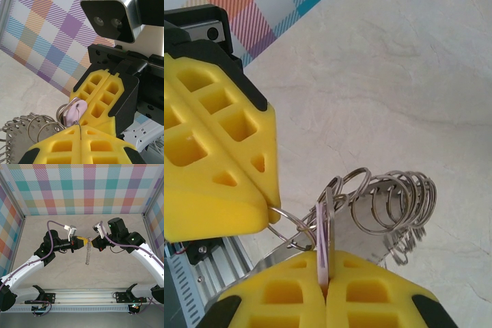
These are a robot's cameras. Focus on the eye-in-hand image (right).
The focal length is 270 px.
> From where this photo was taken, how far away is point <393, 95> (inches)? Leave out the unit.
19.0
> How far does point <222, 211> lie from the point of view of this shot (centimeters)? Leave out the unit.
7.6
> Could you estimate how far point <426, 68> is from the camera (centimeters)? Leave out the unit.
48.3
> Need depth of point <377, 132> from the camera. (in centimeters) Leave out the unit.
46.3
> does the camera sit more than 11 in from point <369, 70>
yes
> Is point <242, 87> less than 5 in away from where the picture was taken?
yes
